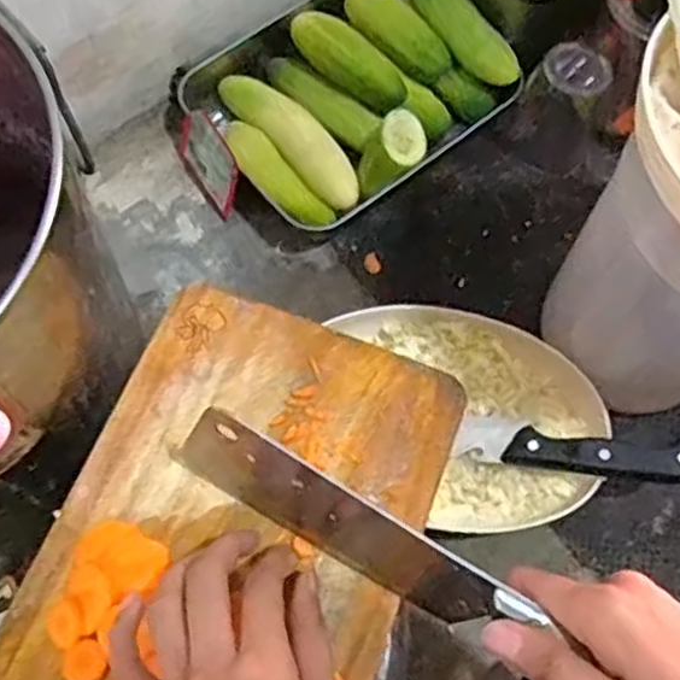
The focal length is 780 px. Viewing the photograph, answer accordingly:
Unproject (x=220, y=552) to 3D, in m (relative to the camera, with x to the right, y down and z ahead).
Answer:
(-0.055, 0.098, 0.359)

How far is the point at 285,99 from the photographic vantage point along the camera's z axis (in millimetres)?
653

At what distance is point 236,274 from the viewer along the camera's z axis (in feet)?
2.100

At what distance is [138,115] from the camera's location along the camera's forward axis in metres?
0.696

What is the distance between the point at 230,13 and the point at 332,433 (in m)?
0.421

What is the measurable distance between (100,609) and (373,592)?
134 millimetres

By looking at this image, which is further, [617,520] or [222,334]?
[617,520]

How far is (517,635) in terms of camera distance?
32.7 centimetres

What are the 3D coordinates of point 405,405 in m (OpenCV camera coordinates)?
(0.037, 0.037, 0.435)

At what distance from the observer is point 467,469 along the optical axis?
1.813ft

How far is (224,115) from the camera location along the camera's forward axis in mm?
702

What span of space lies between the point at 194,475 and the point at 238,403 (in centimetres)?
4.5

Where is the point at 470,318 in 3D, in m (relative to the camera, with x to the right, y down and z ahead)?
(0.097, -0.016, 0.581)

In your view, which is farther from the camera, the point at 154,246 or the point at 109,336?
the point at 154,246

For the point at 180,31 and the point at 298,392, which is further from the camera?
the point at 180,31

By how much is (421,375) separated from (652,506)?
0.253 m

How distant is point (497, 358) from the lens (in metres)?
0.578

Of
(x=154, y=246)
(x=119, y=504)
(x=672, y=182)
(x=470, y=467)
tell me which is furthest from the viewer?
(x=154, y=246)

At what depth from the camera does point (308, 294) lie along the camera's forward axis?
2.085ft

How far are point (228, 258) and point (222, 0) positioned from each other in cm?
21.6

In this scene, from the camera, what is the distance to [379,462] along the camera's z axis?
1.393ft

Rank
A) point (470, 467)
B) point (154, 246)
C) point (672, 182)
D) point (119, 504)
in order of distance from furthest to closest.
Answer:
point (154, 246) > point (470, 467) > point (119, 504) > point (672, 182)

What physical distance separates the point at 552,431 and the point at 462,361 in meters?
0.080
